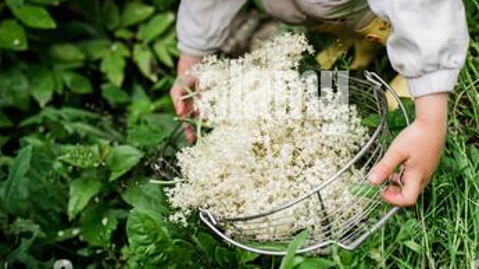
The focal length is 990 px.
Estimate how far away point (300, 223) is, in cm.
100.0
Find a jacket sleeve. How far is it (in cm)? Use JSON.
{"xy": [208, 0], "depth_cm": 117.0}
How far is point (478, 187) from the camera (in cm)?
100.3
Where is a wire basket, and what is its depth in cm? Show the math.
Pixel: (325, 197)
Edge pixels: (247, 250), (408, 119)
Apparent size = √((408 - 247)² + (250 - 119)²) = 208 px
Real size ≈ 21.0 cm
Depth = focal length × real size / apparent size = 990 × 21.0 / 208 = 100.0 cm
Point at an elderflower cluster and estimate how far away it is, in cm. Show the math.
Pixel: (270, 144)
Edge pixels: (261, 45), (278, 239)
Apparent size = √((278 - 261)² + (239 - 45)²) = 195 px
Real size ≈ 20.0 cm
Depth = focal length × real size / apparent size = 990 × 20.0 / 195 = 101.5 cm
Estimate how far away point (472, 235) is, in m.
0.986
